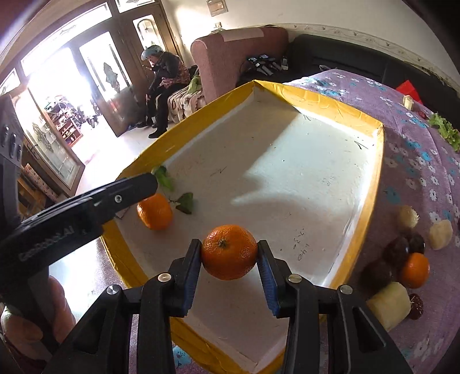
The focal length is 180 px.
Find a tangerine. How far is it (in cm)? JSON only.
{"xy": [229, 249], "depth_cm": 9.9}
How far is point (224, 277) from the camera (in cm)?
10.1
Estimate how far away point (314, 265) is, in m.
0.122
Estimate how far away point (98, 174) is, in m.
1.830
